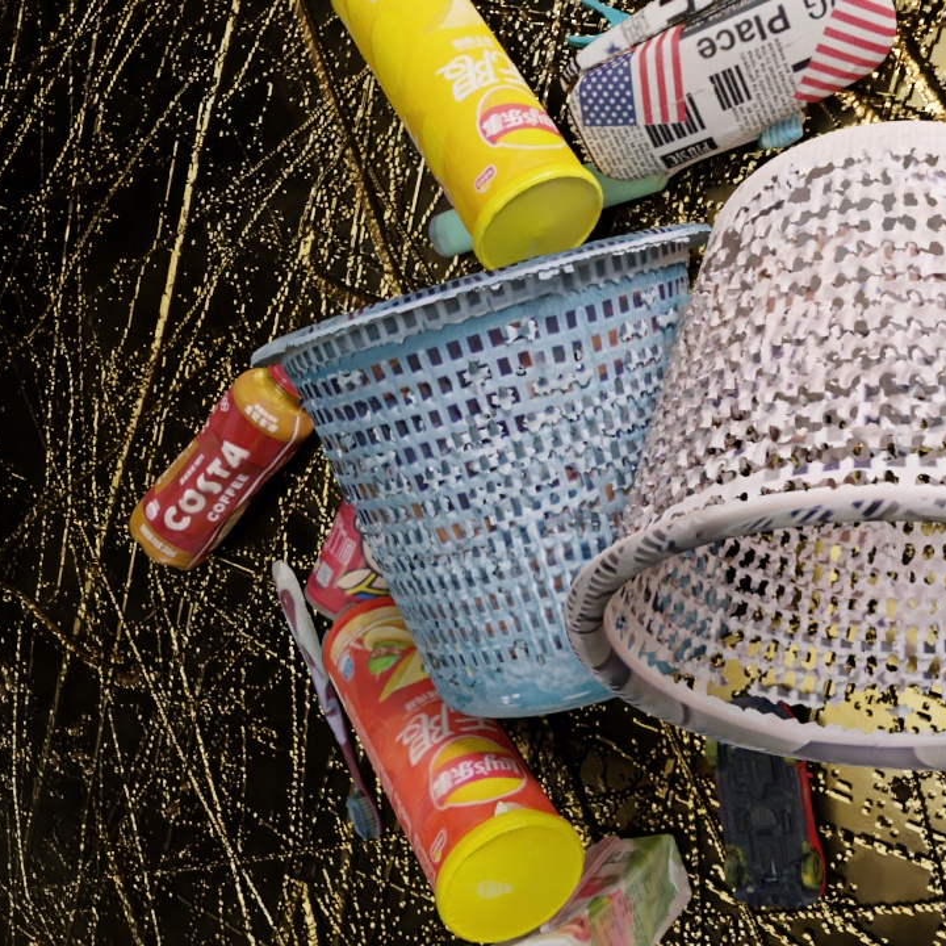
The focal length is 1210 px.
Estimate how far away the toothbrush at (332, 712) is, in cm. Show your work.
Opposite edges: (279, 561), (372, 839)
Real size parallel to the image plane ≈ 18.7 cm
Size in pixels = sqrt((372 - 279)^2 + (839 - 561)^2) = 293 px
Depth = focal length * real size / size in pixels = 1210 * 18.7 / 293 = 77.2 cm
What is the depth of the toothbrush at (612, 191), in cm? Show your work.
Opposite edges: (430, 238), (804, 120)
Real size parallel to the image plane ≈ 21.3 cm
Size in pixels = sqrt((804 - 430)^2 + (238 - 120)^2) = 392 px
Depth = focal length * real size / size in pixels = 1210 * 21.3 / 392 = 65.7 cm
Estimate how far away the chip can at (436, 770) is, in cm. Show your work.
Opposite edges: (379, 598), (533, 930)
Real size parallel to the image plane ≈ 19.1 cm
Size in pixels = sqrt((533 - 379)^2 + (930 - 598)^2) = 366 px
Depth = focal length * real size / size in pixels = 1210 * 19.1 / 366 = 63.1 cm
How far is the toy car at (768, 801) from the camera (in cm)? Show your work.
Opposite edges: (756, 696), (780, 908)
Real size parallel to the image plane ≈ 10.8 cm
Size in pixels = sqrt((780 - 756)^2 + (908 - 696)^2) = 213 px
Depth = focal length * real size / size in pixels = 1210 * 10.8 / 213 = 61.4 cm
